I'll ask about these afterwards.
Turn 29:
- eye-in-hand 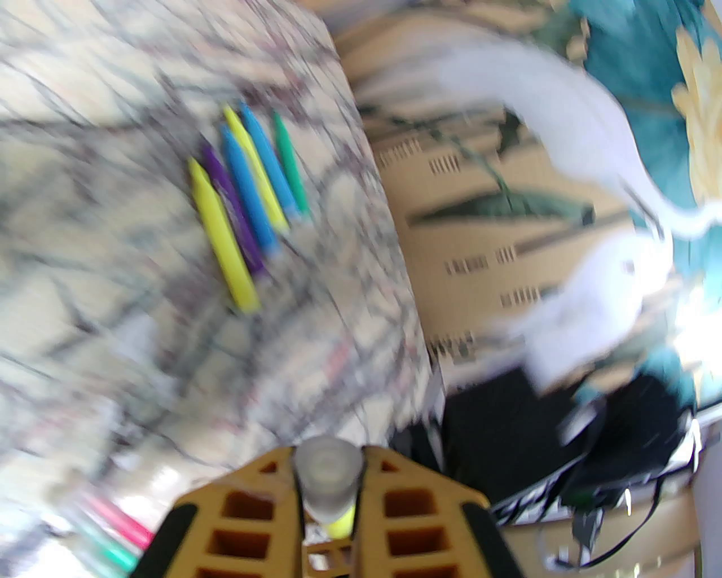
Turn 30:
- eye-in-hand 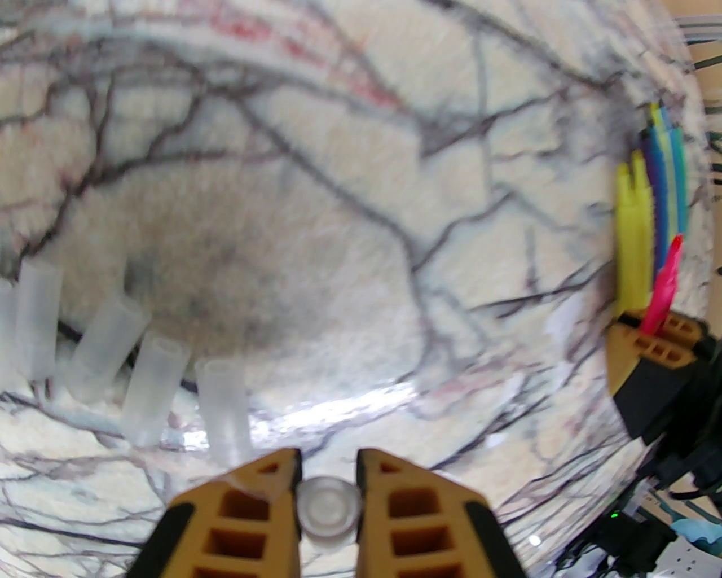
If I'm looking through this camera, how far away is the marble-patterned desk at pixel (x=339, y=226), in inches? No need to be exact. Close to 5 in.
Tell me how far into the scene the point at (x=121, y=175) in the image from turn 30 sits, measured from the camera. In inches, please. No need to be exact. 4 in, roughly.
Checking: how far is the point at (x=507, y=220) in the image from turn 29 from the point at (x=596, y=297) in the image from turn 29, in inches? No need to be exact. ~9 in
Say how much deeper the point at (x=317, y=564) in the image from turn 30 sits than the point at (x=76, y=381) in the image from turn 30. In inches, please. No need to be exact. Around 2 in deeper.
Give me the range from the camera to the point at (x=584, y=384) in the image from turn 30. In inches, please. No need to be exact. 8 in.
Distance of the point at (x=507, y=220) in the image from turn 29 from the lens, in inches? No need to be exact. The depth is 24 in.
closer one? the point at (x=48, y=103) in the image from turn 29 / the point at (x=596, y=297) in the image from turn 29 The point at (x=48, y=103) in the image from turn 29 is closer to the camera.
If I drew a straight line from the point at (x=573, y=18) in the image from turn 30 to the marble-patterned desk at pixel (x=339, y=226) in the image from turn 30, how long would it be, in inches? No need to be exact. The distance is about 8 in.
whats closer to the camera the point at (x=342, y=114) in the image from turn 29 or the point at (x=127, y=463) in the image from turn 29 Looks like the point at (x=127, y=463) in the image from turn 29.
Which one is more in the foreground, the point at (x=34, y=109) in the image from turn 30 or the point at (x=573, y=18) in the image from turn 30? It looks like the point at (x=34, y=109) in the image from turn 30 is nearer.
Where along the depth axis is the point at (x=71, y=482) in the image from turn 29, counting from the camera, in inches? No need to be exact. It's 5 in away.
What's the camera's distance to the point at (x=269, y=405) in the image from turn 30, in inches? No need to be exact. Somewhere near 5 in.
